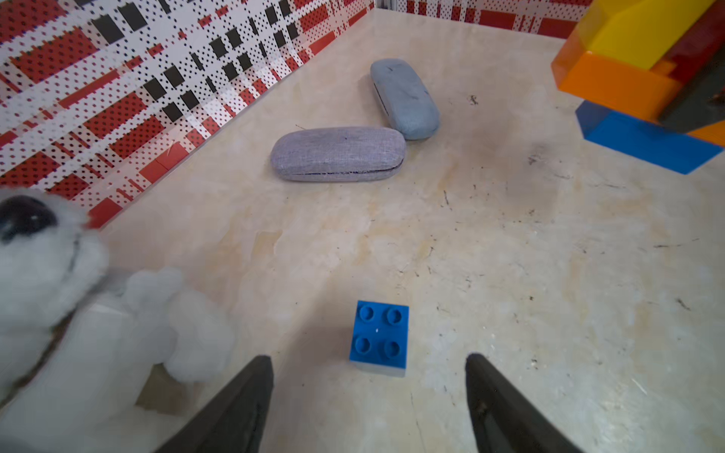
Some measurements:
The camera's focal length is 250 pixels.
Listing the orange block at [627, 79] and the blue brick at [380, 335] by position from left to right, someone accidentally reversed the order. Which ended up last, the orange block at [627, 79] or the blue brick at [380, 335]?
the blue brick
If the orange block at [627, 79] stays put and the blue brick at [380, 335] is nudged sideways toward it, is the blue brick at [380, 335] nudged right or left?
right
